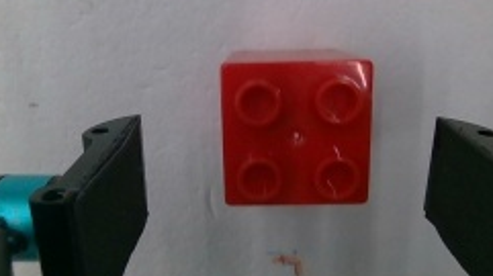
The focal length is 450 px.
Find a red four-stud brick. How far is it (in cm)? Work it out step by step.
Position in the image: (297, 127)
Edges: (224, 133), (371, 130)
Apparent size = √((371 - 224)² + (133 - 130)²) = 147 px
Real size ≈ 3.1 cm
Depth = focal length × real size / apparent size = 450 × 3.1 / 147 = 9.5 cm
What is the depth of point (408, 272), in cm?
13.9
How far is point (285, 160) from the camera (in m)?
0.094
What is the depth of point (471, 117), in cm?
13.0
